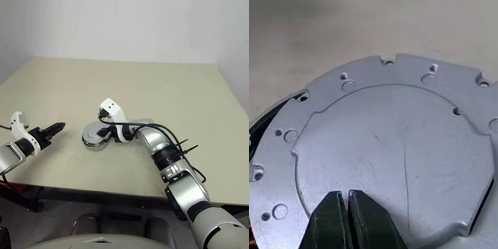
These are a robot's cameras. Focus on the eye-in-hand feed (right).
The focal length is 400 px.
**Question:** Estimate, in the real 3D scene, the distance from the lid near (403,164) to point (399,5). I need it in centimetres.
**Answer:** roughly 11.8 centimetres

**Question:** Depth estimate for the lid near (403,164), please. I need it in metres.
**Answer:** That's 0.106 metres.

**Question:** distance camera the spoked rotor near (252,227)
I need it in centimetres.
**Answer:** Roughly 10.5 centimetres from the viewpoint.

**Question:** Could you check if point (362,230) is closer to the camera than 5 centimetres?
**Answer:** No

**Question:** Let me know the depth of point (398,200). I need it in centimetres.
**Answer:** Roughly 10.1 centimetres from the viewpoint.

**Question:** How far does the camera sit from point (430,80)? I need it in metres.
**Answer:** I'd say 0.121 metres.

